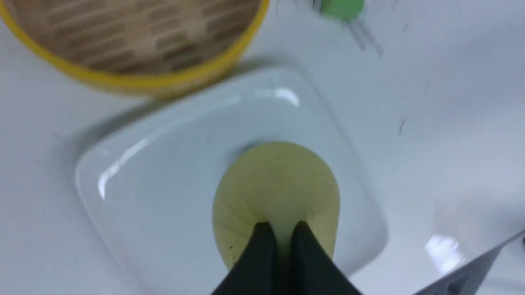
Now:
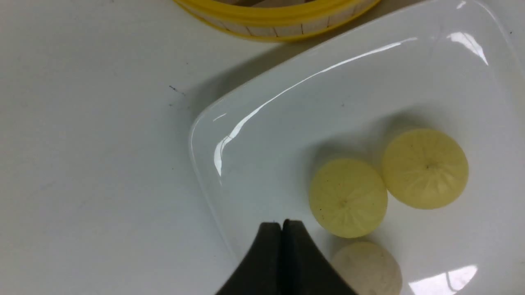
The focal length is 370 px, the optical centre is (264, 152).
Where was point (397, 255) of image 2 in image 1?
hidden
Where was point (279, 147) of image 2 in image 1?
[160, 174]
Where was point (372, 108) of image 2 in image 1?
[232, 138]
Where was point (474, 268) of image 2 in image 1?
hidden
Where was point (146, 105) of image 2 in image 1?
[29, 146]
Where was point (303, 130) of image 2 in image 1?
[179, 159]
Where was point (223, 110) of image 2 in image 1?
[107, 147]
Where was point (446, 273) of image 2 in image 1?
hidden
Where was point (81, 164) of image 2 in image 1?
out of view
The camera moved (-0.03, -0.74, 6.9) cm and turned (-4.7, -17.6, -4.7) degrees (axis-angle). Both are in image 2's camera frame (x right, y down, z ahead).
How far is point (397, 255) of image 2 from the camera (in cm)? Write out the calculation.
Match in image 1: hidden, so can't triangulate
Depth: about 28.3 cm
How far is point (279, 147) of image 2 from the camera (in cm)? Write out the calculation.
Match in image 1: (160, 174)
Lens distortion: small
With the camera's turn undone = (160, 174) rotated by (4.7, 17.6, 4.7) degrees = (276, 139)
Disparity in y = 139 - 147 = -8 px, too small to triangulate
Depth: about 28.4 cm
